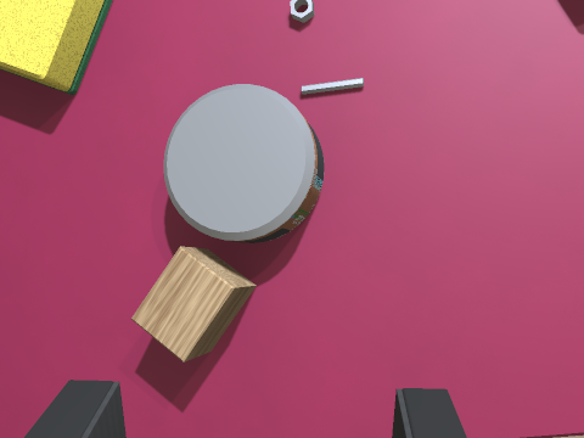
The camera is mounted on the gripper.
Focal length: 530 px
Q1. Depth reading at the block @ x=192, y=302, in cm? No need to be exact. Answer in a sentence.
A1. Its depth is about 28 cm.

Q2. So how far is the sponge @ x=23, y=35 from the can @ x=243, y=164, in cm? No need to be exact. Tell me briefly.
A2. Just about 16 cm.

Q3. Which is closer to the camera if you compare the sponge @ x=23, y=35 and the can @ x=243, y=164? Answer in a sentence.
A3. That would be the can.

